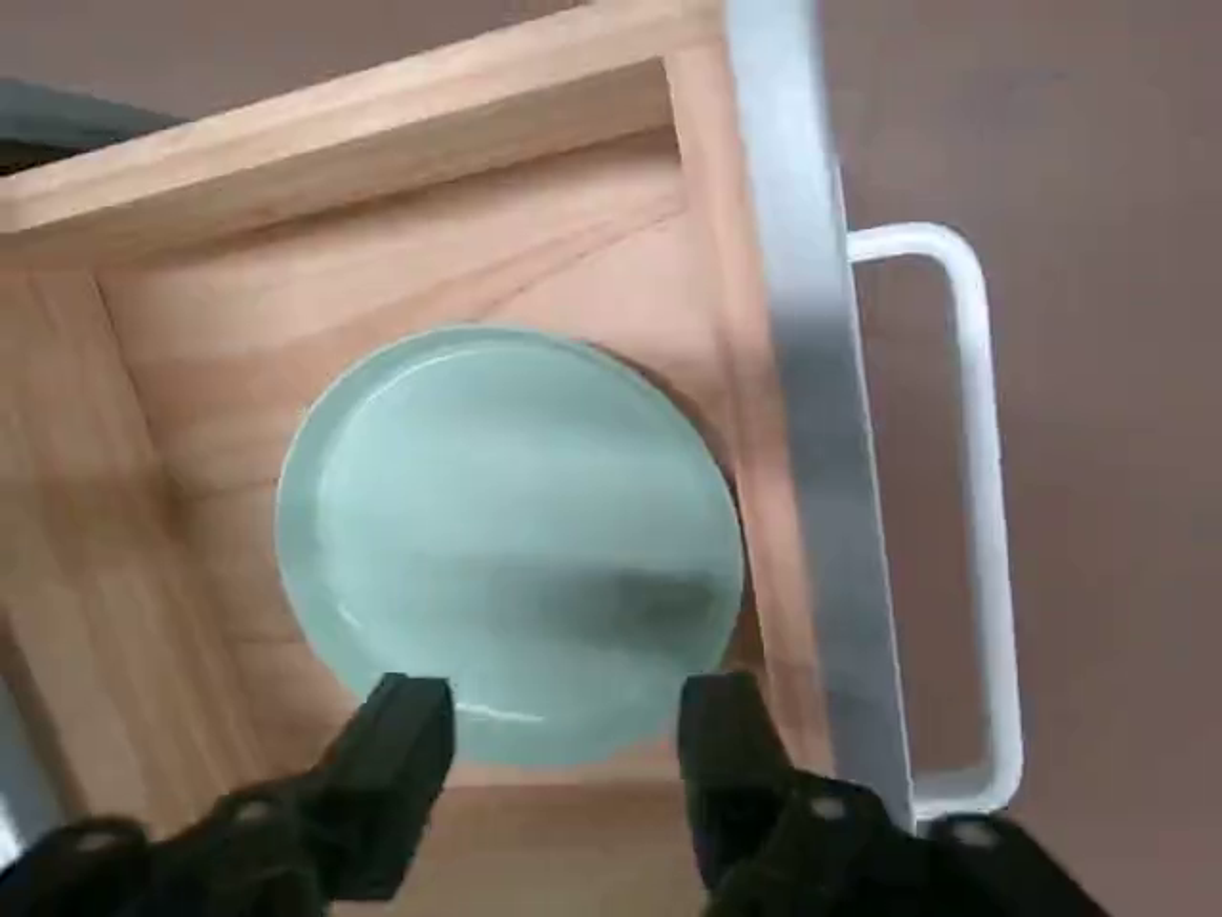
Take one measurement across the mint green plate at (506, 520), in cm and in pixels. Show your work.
Real size ≈ 19.4 cm
Edge pixels: (306, 420), (717, 664)
Size in pixels = √((717 - 306)² + (664 - 420)²) = 478 px
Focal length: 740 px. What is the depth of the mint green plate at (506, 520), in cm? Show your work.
Distance from the camera = focal length · real size / size in pixels = 740 · 19.4 / 478 = 30.0 cm
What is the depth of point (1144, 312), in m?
0.390
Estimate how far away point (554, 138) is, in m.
0.240
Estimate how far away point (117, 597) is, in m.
0.305
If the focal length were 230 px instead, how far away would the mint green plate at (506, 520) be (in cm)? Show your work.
Distance from the camera = focal length · real size / size in pixels = 230 · 19.4 / 478 = 9.3 cm
